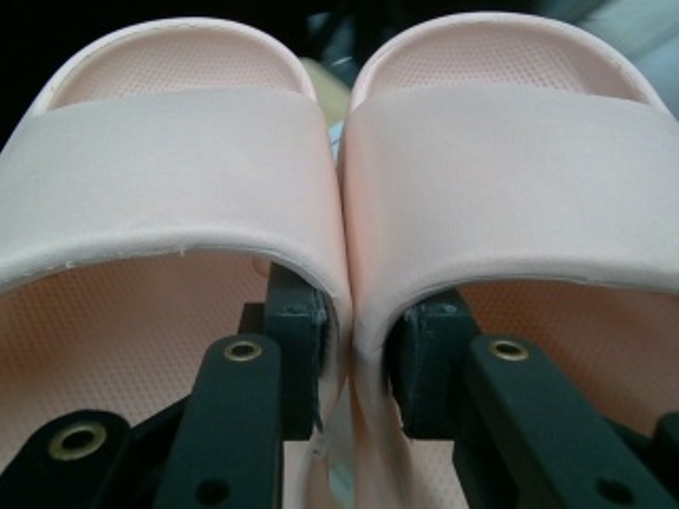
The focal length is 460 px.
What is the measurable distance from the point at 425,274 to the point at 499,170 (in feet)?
0.090

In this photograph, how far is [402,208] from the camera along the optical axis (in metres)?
0.091

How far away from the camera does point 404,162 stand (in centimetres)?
9.9

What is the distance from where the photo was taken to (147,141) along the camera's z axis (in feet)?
0.302

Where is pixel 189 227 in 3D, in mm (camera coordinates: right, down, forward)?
(-25, -4, 76)

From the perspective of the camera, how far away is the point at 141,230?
0.075 m

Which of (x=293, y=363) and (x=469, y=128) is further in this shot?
(x=469, y=128)

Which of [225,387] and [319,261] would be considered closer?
[225,387]

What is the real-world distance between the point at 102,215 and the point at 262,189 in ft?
0.095

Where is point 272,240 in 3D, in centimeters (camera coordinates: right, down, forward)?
(-1.2, -0.2, 8.1)

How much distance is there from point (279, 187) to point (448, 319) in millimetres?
41

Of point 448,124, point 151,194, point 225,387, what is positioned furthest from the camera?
point 448,124

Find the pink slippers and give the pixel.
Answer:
(340,213)

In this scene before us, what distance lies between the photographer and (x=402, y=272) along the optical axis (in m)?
0.081

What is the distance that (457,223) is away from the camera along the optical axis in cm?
8.2

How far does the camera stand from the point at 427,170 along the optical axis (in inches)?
3.69

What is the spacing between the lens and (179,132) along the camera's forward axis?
9.5 centimetres
